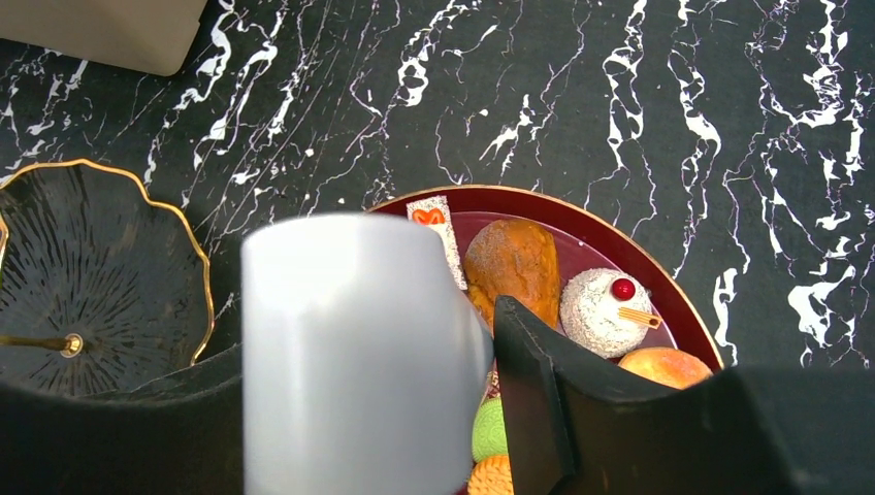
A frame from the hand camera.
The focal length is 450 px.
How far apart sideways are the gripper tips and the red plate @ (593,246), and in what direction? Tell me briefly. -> 11.3 cm right to line up with the red plate @ (593,246).
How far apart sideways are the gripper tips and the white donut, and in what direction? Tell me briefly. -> 10.4 cm right to line up with the white donut.
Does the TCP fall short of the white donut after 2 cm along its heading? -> yes
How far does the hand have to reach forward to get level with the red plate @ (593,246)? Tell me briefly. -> 11.0 cm along the approach axis.
